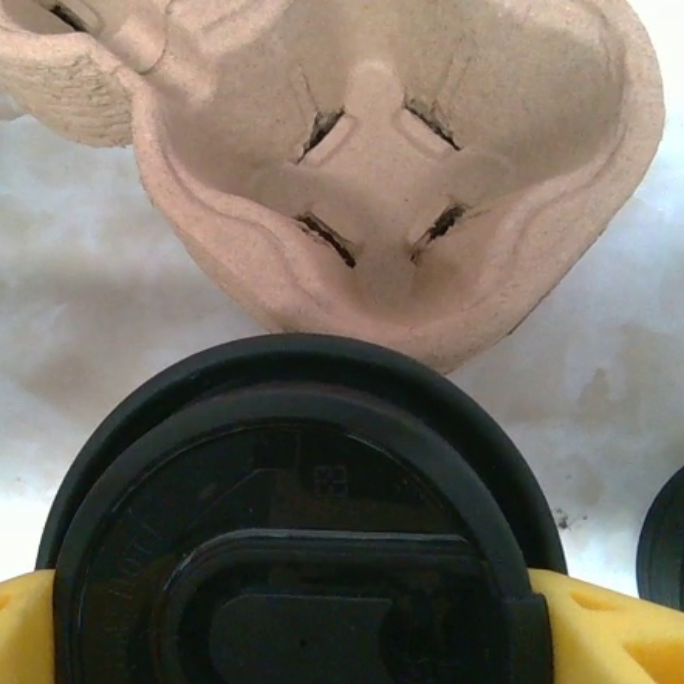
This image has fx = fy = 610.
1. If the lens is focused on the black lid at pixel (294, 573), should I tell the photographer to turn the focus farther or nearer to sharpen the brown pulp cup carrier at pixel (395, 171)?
Farther
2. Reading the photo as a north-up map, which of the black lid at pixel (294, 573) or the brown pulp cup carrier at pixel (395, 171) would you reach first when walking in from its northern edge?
The brown pulp cup carrier
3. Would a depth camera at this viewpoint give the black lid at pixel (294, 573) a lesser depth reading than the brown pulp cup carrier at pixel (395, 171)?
Yes
